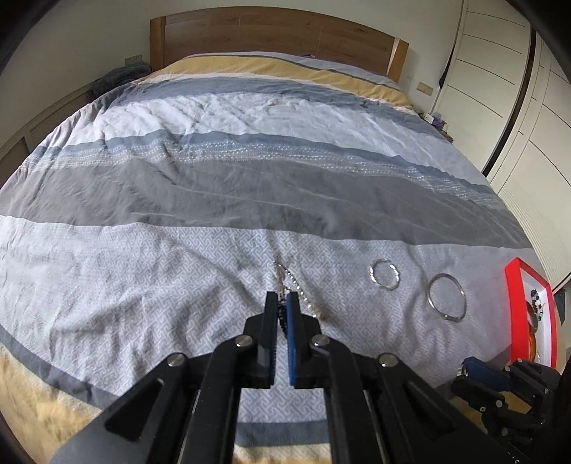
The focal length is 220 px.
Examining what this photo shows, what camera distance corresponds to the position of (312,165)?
0.335 metres

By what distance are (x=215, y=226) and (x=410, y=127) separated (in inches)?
33.92

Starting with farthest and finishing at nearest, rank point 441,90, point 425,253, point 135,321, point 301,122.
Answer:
point 441,90 → point 301,122 → point 425,253 → point 135,321

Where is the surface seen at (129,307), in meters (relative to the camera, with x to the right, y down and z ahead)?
(-0.135, 0.059, 0.152)

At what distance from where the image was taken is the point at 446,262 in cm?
24.2

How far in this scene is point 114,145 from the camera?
1.083 feet

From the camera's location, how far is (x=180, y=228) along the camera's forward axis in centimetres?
21.6

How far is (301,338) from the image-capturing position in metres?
0.083

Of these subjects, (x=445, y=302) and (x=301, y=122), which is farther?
(x=301, y=122)

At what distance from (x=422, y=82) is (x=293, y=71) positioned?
126.4 centimetres

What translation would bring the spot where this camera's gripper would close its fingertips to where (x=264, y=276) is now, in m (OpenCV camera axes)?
(-0.016, -0.002, 0.067)

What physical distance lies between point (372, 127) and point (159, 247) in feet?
2.032

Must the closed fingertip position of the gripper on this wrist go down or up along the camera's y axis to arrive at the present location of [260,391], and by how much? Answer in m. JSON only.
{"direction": "down", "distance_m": 0.078}

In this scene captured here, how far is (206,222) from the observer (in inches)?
8.87

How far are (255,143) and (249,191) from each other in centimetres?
14.2

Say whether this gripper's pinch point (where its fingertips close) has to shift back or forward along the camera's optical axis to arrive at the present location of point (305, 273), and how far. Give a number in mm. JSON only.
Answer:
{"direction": "forward", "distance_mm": 76}

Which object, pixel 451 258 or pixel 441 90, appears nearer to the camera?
pixel 451 258

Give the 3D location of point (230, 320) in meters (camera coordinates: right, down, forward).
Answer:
(-0.042, 0.065, 0.167)

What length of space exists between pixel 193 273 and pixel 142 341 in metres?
0.079

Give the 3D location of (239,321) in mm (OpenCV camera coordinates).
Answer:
(-35, 66, 168)

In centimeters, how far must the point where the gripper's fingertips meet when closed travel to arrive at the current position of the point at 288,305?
2.0

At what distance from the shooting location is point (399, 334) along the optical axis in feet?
0.580

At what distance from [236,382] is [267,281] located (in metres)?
0.134

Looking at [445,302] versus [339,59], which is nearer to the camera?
[445,302]

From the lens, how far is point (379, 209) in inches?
11.27

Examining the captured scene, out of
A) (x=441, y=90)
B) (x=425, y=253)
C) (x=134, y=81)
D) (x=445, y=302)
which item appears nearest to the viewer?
(x=445, y=302)

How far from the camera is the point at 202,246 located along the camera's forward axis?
0.206 meters
